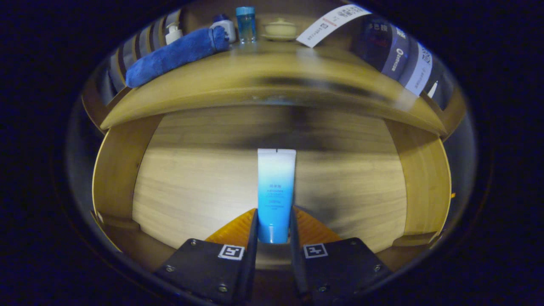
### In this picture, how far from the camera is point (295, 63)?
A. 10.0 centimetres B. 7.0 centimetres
A. 10.0 centimetres

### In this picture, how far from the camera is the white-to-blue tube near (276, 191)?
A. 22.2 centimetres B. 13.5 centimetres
B. 13.5 centimetres

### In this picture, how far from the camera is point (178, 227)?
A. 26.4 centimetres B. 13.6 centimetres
B. 13.6 centimetres

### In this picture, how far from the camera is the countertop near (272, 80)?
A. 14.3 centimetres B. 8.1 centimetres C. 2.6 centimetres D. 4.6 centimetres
B. 8.1 centimetres

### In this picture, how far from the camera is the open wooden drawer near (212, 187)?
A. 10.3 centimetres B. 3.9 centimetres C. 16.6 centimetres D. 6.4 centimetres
C. 16.6 centimetres

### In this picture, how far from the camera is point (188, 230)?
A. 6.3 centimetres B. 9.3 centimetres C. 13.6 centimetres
C. 13.6 centimetres

